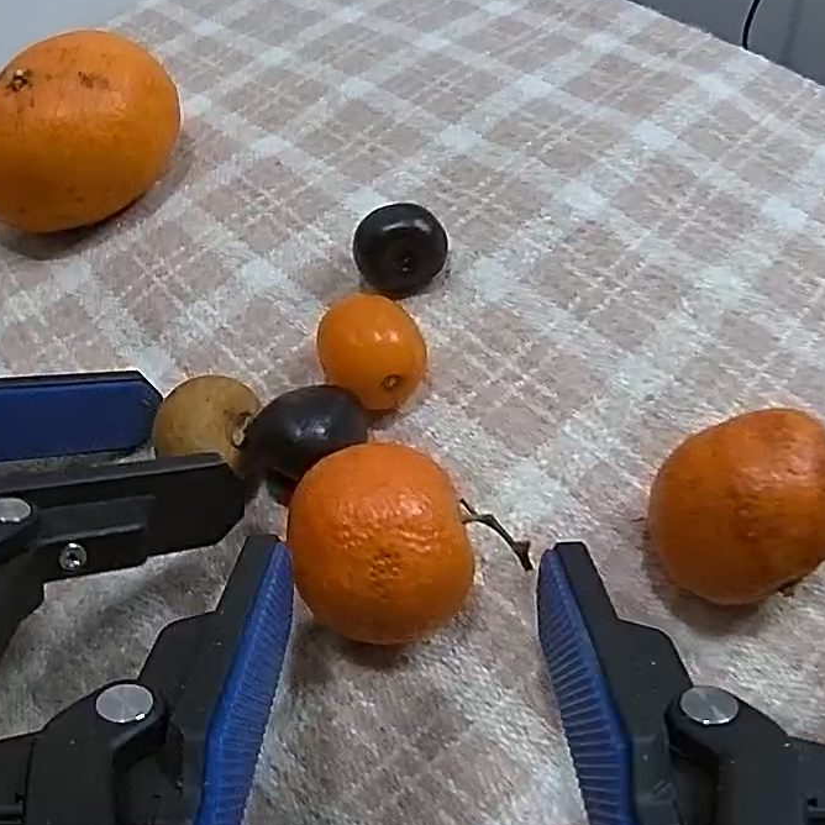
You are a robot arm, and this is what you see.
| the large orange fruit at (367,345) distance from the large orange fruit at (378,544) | 2.2 inches |
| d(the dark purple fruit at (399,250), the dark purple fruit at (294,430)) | 2.3 inches |
